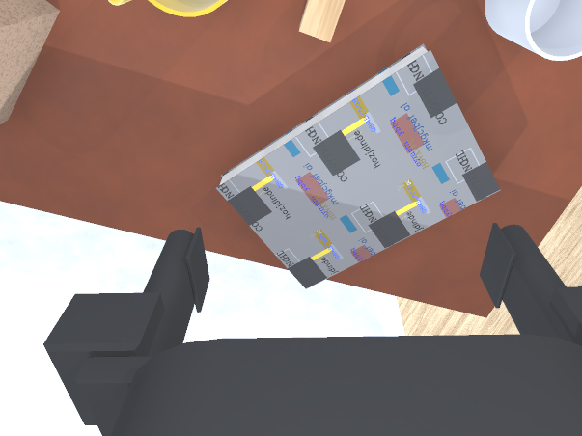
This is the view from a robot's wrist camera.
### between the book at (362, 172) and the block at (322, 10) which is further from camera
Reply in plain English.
Given the book at (362, 172) and the block at (322, 10), the farther one from the lens is the book.

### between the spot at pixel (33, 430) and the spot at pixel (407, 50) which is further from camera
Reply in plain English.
Given the spot at pixel (33, 430) and the spot at pixel (407, 50), the farther one from the lens is the spot at pixel (33, 430).

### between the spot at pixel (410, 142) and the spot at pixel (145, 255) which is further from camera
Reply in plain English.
Given the spot at pixel (410, 142) and the spot at pixel (145, 255), the farther one from the lens is the spot at pixel (145, 255).

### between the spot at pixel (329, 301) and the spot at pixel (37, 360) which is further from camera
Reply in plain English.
Given the spot at pixel (329, 301) and the spot at pixel (37, 360), the farther one from the lens is the spot at pixel (329, 301).

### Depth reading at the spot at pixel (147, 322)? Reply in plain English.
Seen from the camera, the spot at pixel (147, 322) lies at a depth of 3.5 inches.

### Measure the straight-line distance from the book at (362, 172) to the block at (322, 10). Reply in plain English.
The estimated distance from the block at (322, 10) to the book at (362, 172) is 6.0 inches.

